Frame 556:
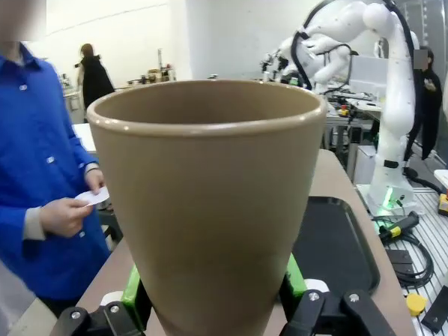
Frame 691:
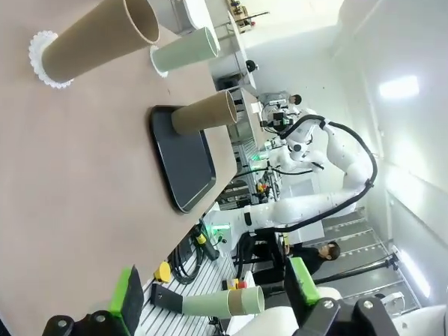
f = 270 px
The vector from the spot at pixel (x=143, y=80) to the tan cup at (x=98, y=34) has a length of 0.352 m.
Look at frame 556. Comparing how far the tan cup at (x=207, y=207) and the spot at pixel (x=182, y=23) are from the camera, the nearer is the tan cup at (x=207, y=207).
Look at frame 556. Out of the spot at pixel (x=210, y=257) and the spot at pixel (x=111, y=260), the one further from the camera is the spot at pixel (x=111, y=260).
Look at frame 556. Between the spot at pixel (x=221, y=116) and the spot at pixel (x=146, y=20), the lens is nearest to the spot at pixel (x=221, y=116).
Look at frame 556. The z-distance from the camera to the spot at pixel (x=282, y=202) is 0.070 m.
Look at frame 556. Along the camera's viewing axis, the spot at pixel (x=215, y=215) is 0.065 m out.
